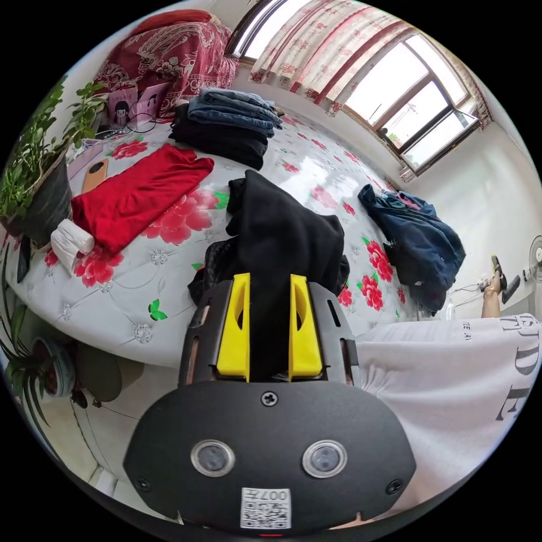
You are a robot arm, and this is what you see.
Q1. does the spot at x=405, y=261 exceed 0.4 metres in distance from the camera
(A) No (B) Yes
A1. B

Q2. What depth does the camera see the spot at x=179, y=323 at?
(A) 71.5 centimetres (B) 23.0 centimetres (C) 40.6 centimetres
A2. B

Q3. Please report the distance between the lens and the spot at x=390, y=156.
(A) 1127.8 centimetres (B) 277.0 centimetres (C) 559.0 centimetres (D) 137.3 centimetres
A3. D

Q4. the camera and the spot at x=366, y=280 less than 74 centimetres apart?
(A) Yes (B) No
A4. A

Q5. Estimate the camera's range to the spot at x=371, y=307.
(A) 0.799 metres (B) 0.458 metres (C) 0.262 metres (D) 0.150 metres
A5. B

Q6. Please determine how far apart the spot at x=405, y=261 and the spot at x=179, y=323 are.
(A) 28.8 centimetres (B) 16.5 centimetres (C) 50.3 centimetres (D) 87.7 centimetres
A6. D

